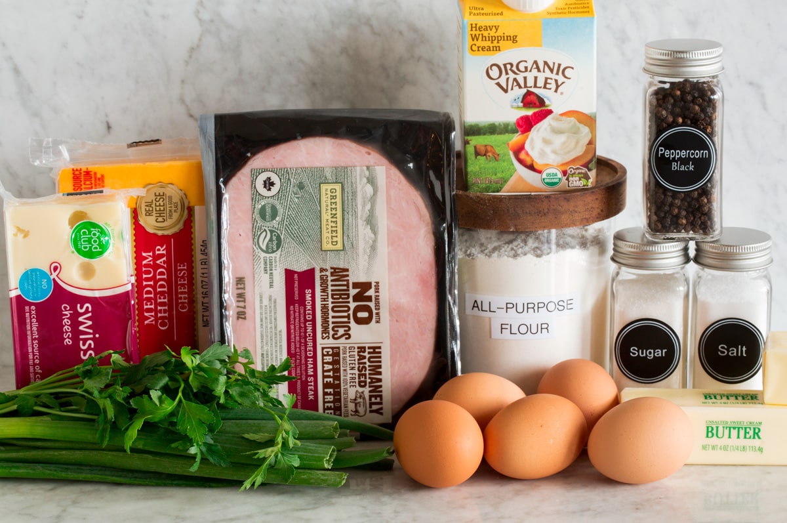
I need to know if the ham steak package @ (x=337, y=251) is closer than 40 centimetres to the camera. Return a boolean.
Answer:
false
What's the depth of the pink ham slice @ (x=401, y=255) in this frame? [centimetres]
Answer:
roughly 69.5 centimetres
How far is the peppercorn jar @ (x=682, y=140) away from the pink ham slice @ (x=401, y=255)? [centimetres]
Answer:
roughly 16.2 centimetres
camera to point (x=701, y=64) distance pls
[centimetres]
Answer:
roughly 66.5 centimetres
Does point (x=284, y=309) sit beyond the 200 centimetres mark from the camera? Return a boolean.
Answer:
false
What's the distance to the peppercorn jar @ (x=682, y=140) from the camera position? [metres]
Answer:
roughly 0.675 metres
